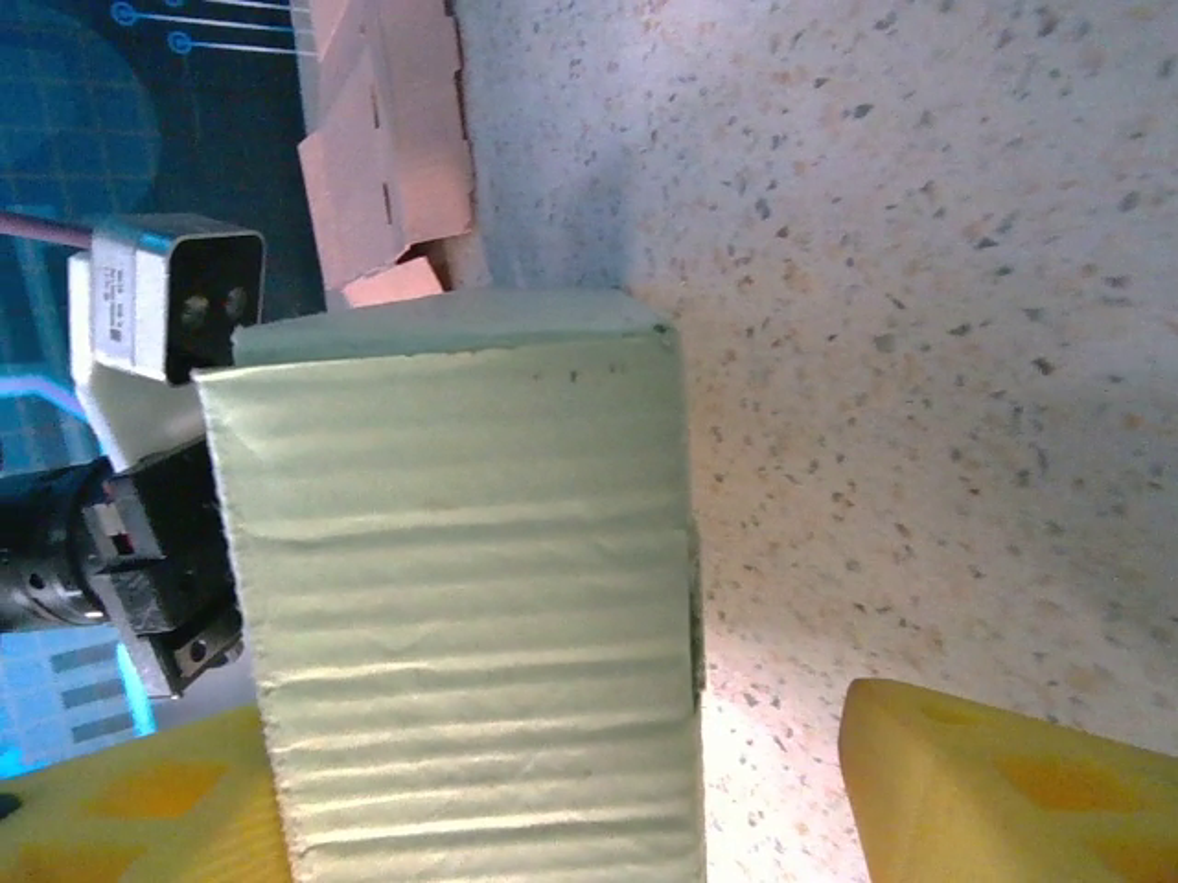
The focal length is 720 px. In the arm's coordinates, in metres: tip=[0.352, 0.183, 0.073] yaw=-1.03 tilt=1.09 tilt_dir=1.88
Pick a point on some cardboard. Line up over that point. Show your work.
Cardboard: at (451, 473)
Spot straight below the gripper: (936, 602)
Error right in the image ≈ 0.016 m (as if seen from straight overhead; perspective puts the point's pixel left of the landing spot)
Error up in the image ≈ 0.040 m
Image right, in the arm's axes = (cos(yaw), sin(yaw)) = (cos(-1.03), sin(-1.03)) = (0.515, -0.857)
Image up, in the arm's axes = (-sin(yaw), cos(yaw)) = (0.857, 0.515)
Move = error right × image right + error up × image up = 0.016 × (0.515, -0.857) + 0.040 × (0.857, 0.515) = (0.043, 0.007) m
Goal = tip + move = (0.352, 0.183) + (0.043, 0.007) = (0.395, 0.190) m
Length of the move = √(0.043² + 0.007²) = 0.044 m
Lined up before the move (within 0.02 m)? 0.044 ≥ 0.02, so no
